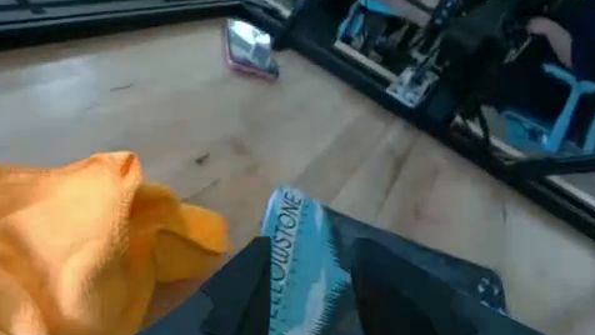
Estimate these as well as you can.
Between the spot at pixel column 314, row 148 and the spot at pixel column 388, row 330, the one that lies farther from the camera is the spot at pixel column 314, row 148.
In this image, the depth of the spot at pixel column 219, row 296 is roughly 0.069 meters.
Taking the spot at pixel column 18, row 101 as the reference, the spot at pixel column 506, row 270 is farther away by 0.129 meters.
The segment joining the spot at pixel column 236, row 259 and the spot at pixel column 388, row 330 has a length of 0.034 meters.
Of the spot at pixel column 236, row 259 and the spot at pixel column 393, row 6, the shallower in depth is the spot at pixel column 236, row 259.
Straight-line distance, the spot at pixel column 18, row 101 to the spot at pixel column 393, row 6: 2.132 meters.
